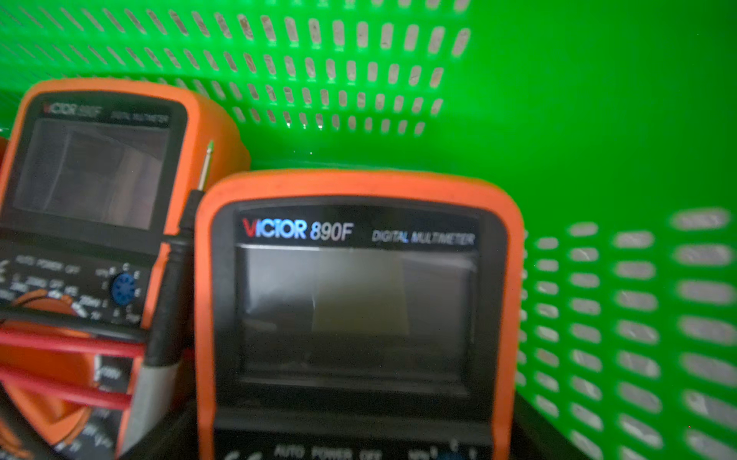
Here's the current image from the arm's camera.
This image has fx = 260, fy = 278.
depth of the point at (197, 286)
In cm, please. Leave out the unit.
6.4
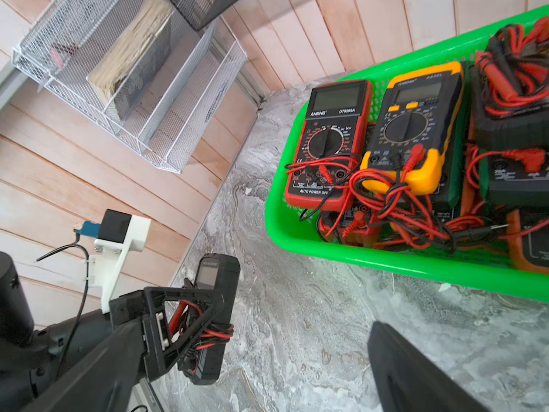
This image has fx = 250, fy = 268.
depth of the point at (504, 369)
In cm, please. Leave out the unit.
24.0
